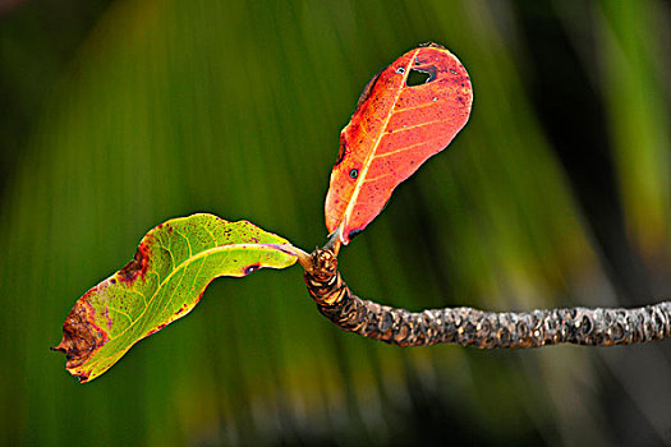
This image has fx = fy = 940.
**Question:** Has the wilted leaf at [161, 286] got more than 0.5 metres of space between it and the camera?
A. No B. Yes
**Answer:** A. No

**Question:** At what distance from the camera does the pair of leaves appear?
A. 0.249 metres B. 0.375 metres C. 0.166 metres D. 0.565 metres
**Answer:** B. 0.375 metres

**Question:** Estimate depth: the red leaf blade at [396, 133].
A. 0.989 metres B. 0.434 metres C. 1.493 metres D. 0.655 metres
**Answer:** B. 0.434 metres

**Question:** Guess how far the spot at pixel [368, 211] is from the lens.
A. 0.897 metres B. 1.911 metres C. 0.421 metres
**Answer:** C. 0.421 metres

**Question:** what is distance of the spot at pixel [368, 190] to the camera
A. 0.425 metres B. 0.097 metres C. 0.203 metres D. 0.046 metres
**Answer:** A. 0.425 metres

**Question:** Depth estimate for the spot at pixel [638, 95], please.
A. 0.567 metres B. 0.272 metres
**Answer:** A. 0.567 metres

